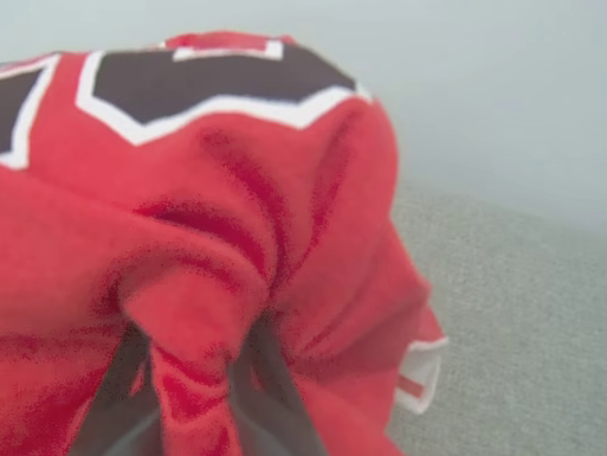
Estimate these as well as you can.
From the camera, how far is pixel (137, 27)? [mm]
About 550 mm

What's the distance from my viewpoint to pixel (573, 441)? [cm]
About 24.2 cm

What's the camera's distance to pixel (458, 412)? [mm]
About 246 mm

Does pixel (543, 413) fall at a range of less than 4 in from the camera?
No

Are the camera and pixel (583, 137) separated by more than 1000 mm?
No

